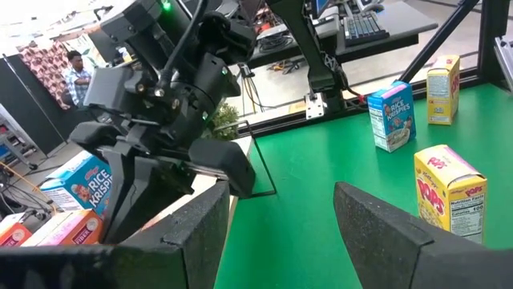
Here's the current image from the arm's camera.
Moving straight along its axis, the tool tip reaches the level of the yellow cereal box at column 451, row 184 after 15.3 cm.
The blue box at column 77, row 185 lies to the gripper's left.
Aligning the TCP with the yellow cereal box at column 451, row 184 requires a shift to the right.
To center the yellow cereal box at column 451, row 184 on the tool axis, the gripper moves 19.9 cm right and 7.8 cm down.
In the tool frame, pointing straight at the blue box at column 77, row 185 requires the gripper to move down.
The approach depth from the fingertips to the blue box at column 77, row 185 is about 16.5 cm.
